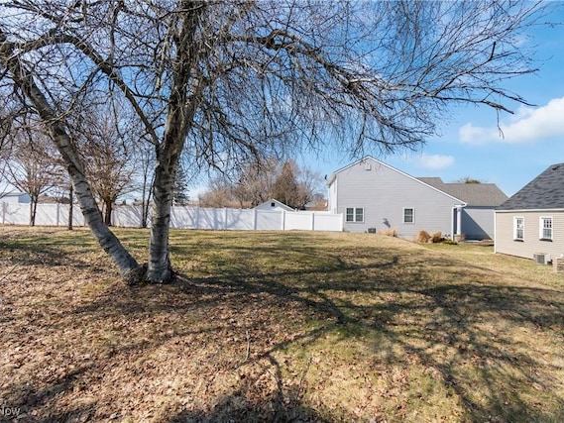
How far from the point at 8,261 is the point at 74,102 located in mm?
4638

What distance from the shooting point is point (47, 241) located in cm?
856

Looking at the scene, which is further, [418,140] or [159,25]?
[418,140]

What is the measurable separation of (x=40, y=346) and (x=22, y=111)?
3.25m

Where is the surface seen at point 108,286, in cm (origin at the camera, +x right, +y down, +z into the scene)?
(-285, 124, 513)

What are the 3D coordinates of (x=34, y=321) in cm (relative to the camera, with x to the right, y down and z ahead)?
(-328, 146, 414)

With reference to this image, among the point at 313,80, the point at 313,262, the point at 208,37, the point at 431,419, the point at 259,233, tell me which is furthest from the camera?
the point at 259,233

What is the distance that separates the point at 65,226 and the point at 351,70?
20.1 metres

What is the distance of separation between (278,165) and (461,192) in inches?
975

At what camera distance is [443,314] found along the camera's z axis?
4.57 m

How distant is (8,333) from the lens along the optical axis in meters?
3.89

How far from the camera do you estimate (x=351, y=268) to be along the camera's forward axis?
6.90 m

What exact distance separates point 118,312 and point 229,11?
4.05 meters

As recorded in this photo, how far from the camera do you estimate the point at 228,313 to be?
4.45m

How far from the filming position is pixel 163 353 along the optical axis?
3.57 metres

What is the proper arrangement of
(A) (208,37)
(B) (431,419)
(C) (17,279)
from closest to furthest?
1. (B) (431,419)
2. (A) (208,37)
3. (C) (17,279)

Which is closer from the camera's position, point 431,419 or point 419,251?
point 431,419

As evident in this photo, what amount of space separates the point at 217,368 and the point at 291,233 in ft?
38.0

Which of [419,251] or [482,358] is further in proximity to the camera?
[419,251]

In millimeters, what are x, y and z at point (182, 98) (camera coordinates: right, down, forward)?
(-1226, -1397, 3865)

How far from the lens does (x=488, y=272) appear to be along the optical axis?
721 cm

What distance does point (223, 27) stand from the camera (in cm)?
326

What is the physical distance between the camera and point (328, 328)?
4081 mm
